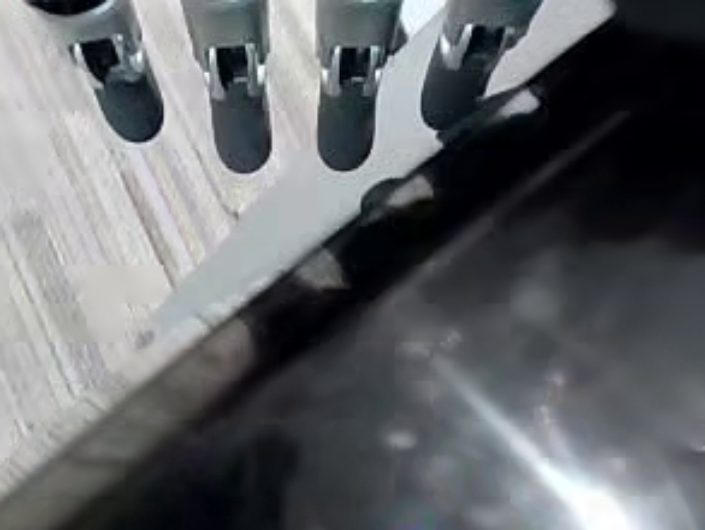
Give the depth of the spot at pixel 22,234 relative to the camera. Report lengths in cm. Roughly 61.5 centimeters.
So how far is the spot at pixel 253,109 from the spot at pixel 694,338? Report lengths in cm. ~19.4 centimeters
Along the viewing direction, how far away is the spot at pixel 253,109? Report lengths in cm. The camera is 16.3 centimeters from the spot at pixel 253,109.
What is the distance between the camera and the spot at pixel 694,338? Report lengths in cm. Looks like 28.0 centimeters.
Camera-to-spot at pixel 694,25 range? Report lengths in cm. Roughly 8.4 centimeters from the viewpoint.
